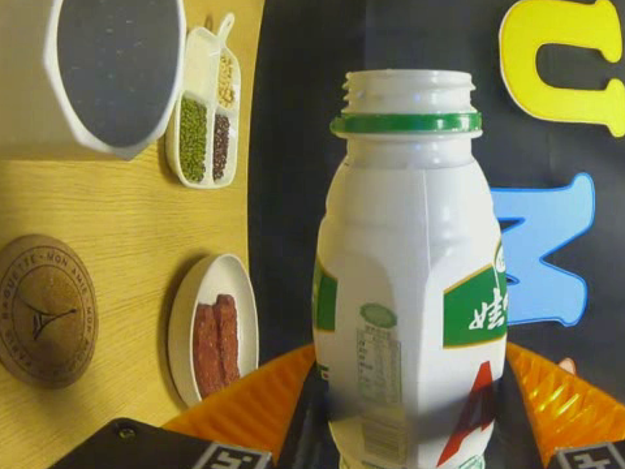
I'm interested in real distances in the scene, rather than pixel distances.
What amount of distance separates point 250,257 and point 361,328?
69.9 cm

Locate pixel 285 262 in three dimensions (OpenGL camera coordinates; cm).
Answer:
(-5.0, -5.9, -78.6)

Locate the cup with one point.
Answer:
[43, 47]

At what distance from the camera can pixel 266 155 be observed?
0.762m

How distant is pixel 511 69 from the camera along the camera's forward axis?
69.6cm

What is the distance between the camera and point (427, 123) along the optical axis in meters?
0.087

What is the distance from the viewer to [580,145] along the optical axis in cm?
69.8

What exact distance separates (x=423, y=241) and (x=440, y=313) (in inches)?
0.81

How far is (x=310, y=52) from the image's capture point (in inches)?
28.79

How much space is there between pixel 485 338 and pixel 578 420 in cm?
3.7

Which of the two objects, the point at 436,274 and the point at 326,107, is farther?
the point at 326,107

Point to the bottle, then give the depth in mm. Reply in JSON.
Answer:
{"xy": [408, 280], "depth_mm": 94}

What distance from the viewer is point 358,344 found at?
0.106m

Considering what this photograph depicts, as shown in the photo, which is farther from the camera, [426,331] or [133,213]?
[133,213]

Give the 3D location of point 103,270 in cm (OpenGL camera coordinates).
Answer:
(-15.1, -3.3, -28.1)

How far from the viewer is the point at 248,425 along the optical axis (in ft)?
0.331

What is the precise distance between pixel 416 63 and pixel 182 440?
786 millimetres

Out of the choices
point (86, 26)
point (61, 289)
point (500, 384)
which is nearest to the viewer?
point (500, 384)

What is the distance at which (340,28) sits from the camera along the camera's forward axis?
0.720m
